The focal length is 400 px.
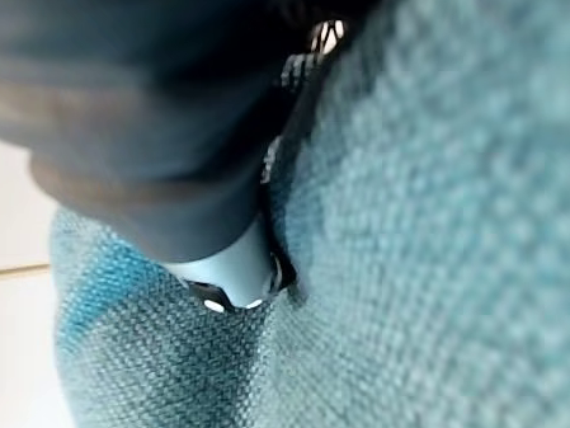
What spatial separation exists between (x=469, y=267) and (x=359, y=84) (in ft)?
0.119

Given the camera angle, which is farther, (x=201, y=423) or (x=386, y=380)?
(x=201, y=423)

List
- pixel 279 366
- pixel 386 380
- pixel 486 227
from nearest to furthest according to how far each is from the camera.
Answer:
pixel 486 227, pixel 386 380, pixel 279 366

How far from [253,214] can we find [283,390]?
0.158ft

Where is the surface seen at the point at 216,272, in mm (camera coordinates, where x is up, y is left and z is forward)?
(-14, 16, 94)

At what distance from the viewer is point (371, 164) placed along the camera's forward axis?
0.073m

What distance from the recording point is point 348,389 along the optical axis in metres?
0.086

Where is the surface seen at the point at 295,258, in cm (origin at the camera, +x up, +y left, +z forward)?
(-1.1, -0.3, 9.9)

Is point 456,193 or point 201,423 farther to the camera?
point 201,423

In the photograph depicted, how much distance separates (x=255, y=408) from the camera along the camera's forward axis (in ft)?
0.353

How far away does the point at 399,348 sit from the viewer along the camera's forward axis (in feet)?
0.245

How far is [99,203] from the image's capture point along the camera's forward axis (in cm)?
7.4

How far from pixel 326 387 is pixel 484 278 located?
0.163ft

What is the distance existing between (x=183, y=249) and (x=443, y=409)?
0.190 ft

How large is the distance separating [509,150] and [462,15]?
0.75 inches

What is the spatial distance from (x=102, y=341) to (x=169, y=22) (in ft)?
0.293

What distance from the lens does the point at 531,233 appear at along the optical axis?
2.05 inches

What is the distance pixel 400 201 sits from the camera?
2.71 inches

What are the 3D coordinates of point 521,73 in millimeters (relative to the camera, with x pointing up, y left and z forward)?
(17, -29, 50)

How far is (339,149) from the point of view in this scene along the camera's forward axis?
79mm

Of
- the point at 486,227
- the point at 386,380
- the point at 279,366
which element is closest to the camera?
the point at 486,227

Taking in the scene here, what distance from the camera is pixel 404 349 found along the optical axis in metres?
0.073

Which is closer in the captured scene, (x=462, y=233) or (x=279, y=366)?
(x=462, y=233)
